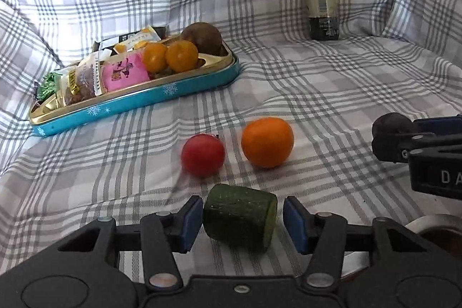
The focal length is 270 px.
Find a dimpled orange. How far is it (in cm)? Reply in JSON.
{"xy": [267, 142], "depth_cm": 19.3}
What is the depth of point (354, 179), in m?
0.193
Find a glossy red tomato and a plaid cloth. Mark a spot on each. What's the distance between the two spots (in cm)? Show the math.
Glossy red tomato: pixel (203, 155), depth: about 19.3 cm
Plaid cloth: pixel (329, 93), depth: about 29.5 cm
Difference across the image: about 14.5 cm
Depth difference = 29.5 - 19.3 = 10.2 cm
Straight-line distance = sqrt(difference across the image^2 + depth difference^2) = sqrt(14.5^2 + 10.2^2) = 17.7 cm
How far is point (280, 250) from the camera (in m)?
0.153
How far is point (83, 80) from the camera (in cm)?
28.0
